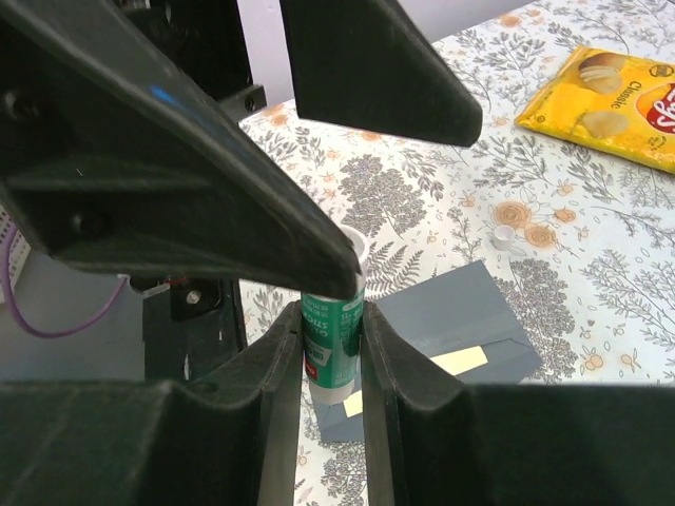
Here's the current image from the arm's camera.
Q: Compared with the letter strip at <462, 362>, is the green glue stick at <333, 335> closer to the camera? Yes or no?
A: yes
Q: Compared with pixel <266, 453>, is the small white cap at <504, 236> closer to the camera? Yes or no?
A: no
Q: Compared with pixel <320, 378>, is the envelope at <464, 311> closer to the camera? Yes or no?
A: no
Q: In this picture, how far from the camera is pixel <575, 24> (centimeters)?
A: 62.1 cm
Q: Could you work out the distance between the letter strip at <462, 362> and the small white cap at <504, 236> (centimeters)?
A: 14.6 cm
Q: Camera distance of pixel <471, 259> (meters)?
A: 0.457 m
